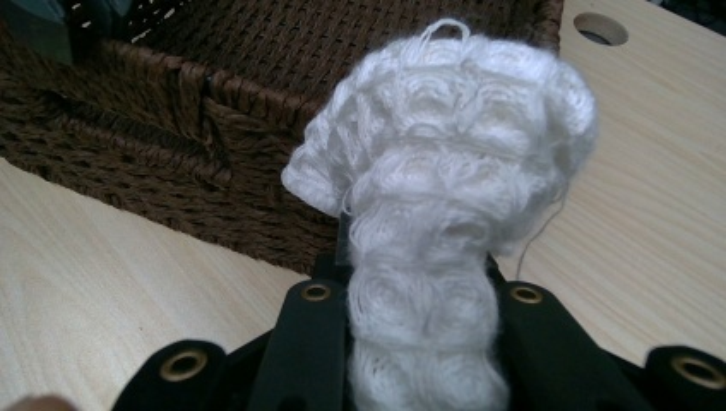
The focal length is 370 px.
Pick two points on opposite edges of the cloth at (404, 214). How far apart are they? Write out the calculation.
Real size ~ 5.3 cm
Endpoints: (282, 174), (508, 248)
Size in pixels = sqrt((508 - 282)**2 + (248 - 174)**2) = 238 px
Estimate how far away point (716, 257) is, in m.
0.22
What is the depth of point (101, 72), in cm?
10.4
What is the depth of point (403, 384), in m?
0.06
